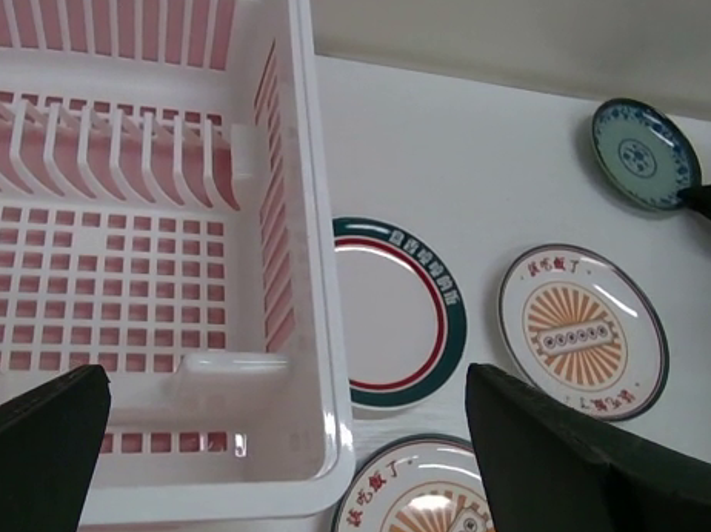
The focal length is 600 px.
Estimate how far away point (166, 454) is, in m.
0.429
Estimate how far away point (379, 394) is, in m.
0.487
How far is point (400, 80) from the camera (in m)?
0.658
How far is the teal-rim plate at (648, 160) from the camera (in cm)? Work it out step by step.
Actual size ~ 13.4 cm
Opposite edges: (595, 113), (683, 188)
Apparent size = sqrt((683 - 595)**2 + (188 - 113)**2) = 116 px
Distance = focal length * actual size / apparent size = 600 * 13.4 / 116 = 69.3 cm
